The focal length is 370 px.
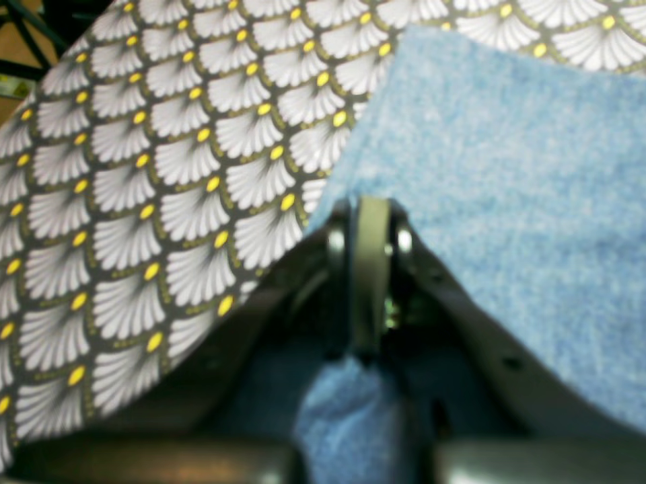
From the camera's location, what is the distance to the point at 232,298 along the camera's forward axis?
12.7 centimetres

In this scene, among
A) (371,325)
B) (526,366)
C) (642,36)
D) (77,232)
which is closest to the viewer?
(526,366)

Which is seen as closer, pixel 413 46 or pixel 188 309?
pixel 188 309

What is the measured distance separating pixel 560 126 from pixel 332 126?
0.273 feet

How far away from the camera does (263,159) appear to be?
5.90 inches

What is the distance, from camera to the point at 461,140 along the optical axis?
0.128m

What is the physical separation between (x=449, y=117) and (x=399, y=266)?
7.1 centimetres

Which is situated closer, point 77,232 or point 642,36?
point 642,36

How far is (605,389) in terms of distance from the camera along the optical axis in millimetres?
84

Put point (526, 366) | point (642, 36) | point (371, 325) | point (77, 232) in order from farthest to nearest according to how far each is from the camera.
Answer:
point (77, 232), point (642, 36), point (371, 325), point (526, 366)

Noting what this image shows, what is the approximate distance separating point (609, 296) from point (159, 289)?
0.473 ft

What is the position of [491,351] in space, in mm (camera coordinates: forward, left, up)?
(63, -30, -20)

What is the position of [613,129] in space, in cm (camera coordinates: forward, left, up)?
(11.3, -9.7, 3.8)

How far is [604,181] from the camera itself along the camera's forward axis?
0.107 m

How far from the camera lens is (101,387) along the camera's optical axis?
0.416ft

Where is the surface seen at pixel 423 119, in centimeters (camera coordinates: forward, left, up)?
(13.6, -3.8, 4.7)

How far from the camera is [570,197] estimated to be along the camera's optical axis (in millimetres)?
108

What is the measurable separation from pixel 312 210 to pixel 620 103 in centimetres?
11.3

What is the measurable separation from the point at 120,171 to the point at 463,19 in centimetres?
16.3

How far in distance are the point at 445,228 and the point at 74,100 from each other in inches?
7.70

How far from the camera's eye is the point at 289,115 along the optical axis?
156mm

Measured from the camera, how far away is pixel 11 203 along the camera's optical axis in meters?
0.179
